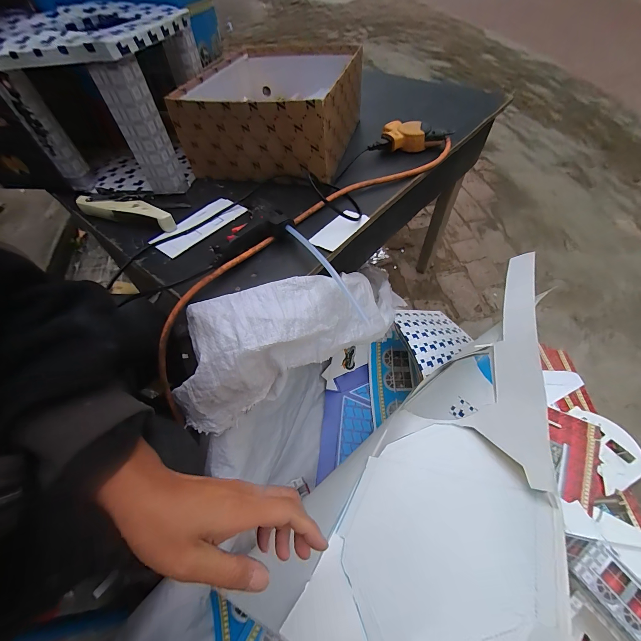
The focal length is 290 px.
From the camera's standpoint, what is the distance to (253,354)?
313mm

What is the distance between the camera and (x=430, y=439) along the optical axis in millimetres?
432

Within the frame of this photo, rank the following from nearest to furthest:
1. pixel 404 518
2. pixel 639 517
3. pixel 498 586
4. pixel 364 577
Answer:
pixel 498 586
pixel 364 577
pixel 404 518
pixel 639 517

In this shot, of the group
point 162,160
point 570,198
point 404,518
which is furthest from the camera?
point 570,198

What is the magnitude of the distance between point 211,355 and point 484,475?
1.185ft

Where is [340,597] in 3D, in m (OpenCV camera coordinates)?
(0.022, 0.301, 0.315)

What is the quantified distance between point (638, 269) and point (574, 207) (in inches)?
12.87

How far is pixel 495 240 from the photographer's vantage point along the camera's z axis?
42.35 inches

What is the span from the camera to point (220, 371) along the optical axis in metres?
0.313

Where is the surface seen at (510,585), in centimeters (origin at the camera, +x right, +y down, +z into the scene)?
(17.8, 24.7, 26.9)

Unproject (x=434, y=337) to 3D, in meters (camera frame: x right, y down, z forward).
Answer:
(0.264, 0.039, 0.673)

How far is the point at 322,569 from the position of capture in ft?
1.130

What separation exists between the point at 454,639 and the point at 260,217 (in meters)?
0.479

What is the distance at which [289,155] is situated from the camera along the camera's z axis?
1.441 feet

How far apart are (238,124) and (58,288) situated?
31.3 cm

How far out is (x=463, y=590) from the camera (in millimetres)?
282

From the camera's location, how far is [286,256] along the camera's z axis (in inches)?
15.10

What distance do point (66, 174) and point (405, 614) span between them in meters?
0.732

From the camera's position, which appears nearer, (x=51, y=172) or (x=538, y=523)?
(x=538, y=523)

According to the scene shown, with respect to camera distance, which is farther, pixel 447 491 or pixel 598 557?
pixel 598 557

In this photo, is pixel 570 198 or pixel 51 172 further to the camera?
pixel 570 198

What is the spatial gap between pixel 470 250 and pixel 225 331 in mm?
1025

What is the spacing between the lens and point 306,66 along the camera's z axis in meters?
0.584
